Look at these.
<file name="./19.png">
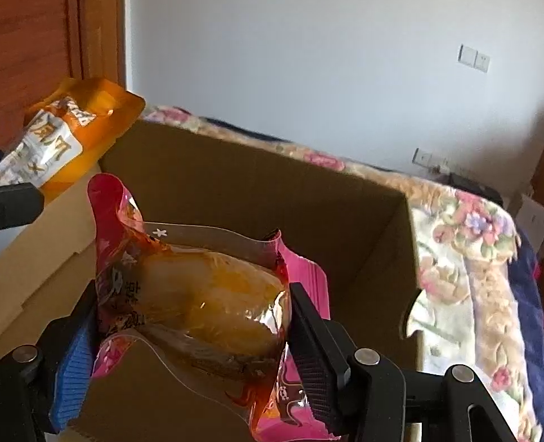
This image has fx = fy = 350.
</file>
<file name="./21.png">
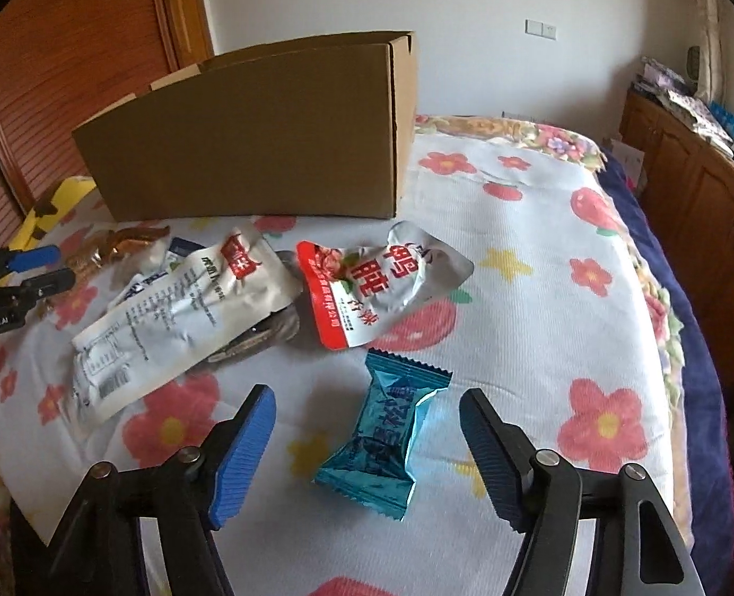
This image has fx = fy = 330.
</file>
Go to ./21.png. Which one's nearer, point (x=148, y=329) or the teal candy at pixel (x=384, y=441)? That would be the teal candy at pixel (x=384, y=441).
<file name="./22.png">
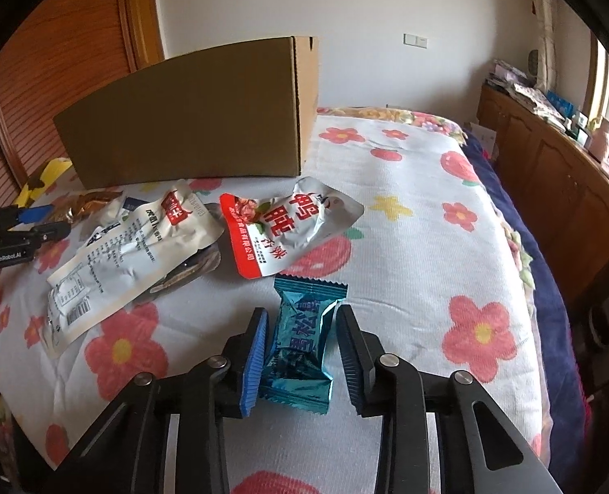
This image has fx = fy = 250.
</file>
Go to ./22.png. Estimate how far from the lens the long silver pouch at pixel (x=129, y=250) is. It's roughly 13.3 cm from the lens.
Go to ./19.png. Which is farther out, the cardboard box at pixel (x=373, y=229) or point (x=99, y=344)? That would be the cardboard box at pixel (x=373, y=229).
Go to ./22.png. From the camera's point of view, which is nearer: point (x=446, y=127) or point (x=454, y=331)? The closer one is point (x=454, y=331).
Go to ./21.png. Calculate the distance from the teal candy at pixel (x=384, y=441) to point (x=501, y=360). 7.1 cm or so.
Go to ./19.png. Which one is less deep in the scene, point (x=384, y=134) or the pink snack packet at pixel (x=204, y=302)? Should be the pink snack packet at pixel (x=204, y=302).
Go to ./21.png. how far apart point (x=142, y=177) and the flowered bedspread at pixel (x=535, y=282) Somewhere around 31.1 cm.
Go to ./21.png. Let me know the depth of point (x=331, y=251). It's about 18.9 cm away.
